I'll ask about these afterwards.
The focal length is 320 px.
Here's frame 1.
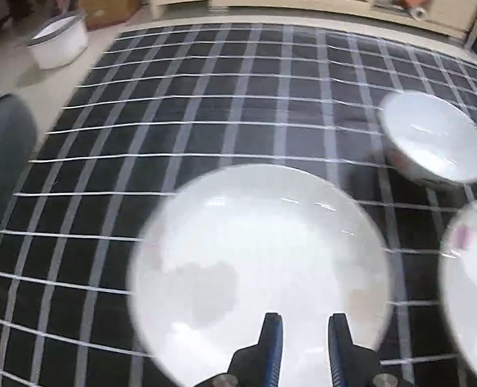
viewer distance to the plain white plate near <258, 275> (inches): 8
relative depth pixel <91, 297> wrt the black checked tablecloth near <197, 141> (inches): -3
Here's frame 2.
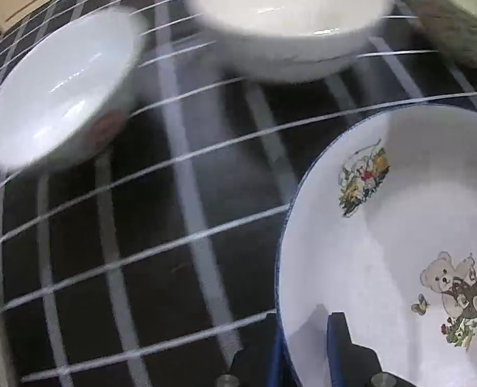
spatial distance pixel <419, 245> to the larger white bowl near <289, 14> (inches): 6
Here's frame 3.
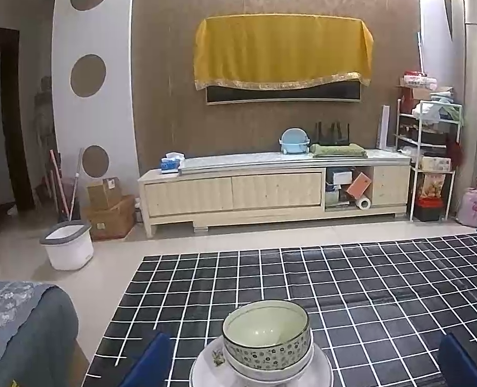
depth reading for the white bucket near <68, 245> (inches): 57
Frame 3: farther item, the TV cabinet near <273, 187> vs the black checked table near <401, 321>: TV cabinet
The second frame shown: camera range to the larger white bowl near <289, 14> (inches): 7
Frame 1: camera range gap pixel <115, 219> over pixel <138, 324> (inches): 3
